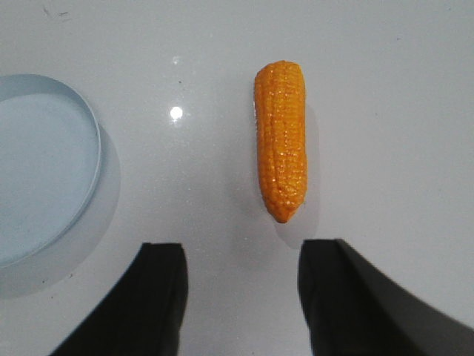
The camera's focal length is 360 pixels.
Operator: From end to end, how long is the corn at <280, 93>? [cm]
Robot: 13.2cm
